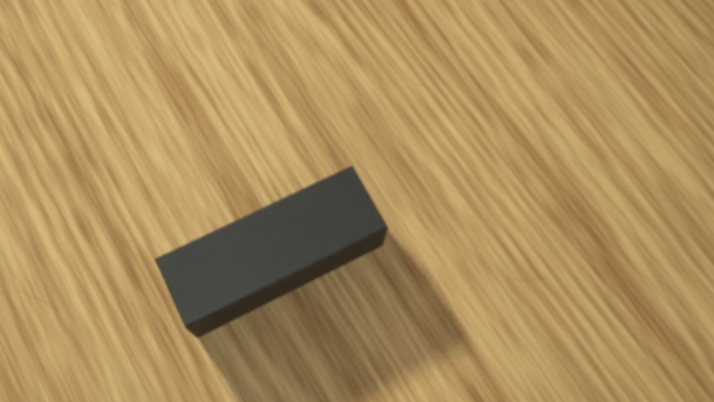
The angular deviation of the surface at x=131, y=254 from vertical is 90 degrees.
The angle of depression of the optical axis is 69 degrees.
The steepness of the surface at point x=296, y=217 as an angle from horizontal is 0 degrees.
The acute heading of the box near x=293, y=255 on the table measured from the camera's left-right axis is 28 degrees.
